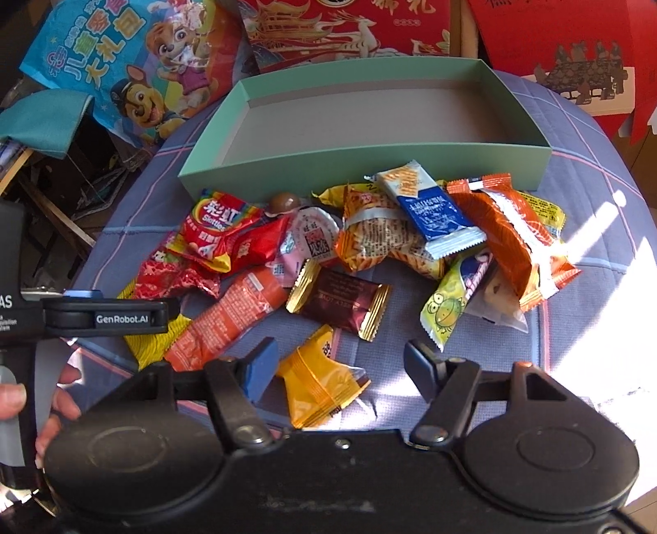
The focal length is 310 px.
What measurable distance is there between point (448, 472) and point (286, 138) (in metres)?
0.395

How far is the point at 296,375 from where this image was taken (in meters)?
0.196

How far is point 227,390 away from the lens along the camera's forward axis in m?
0.073

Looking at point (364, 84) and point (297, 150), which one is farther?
point (364, 84)

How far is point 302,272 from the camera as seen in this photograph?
25.0 centimetres

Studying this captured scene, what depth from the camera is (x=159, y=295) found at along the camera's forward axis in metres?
0.243

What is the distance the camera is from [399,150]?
0.249 m

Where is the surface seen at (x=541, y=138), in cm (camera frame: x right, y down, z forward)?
(20.4, -13.5, 23.8)

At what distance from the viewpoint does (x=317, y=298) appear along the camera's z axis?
0.235 m

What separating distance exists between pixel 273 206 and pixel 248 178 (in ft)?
0.132

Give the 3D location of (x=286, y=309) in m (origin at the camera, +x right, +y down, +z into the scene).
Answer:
(-0.043, 0.030, 0.245)

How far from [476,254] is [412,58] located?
33.4cm

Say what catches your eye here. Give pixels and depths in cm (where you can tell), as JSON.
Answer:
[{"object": "brown gold-edged packet", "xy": [340, 302], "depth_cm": 23.0}, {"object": "blue packet", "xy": [431, 210], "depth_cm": 21.3}, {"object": "orange bag", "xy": [513, 242], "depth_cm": 19.3}, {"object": "yellow packet", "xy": [152, 341]}, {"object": "empty mint-green box", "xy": [370, 164], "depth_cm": 26.4}, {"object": "small orange packet", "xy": [316, 382], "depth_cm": 19.2}]

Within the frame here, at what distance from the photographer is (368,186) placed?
0.260 meters

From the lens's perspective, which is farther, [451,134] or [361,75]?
[361,75]

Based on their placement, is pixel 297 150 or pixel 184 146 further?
pixel 184 146

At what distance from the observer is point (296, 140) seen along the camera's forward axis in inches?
14.20

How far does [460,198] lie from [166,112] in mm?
553
